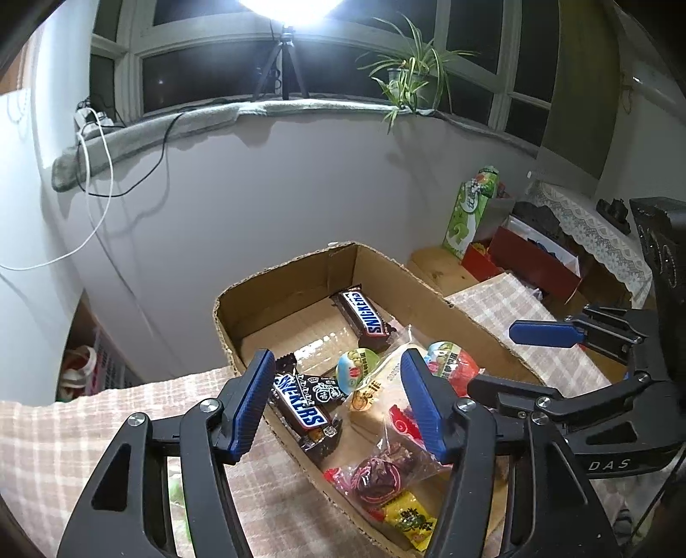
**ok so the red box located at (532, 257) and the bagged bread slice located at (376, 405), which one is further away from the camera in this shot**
the red box

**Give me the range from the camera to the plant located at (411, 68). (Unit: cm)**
Looks like 40.3 centimeters.

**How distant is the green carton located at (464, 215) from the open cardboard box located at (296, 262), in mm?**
Approximately 689 millimeters.

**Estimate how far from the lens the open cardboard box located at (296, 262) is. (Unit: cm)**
I'd say 23.7 centimeters.

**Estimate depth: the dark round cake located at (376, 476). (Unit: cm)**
Approximately 11.9 centimeters.

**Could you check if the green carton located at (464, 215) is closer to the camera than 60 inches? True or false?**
True

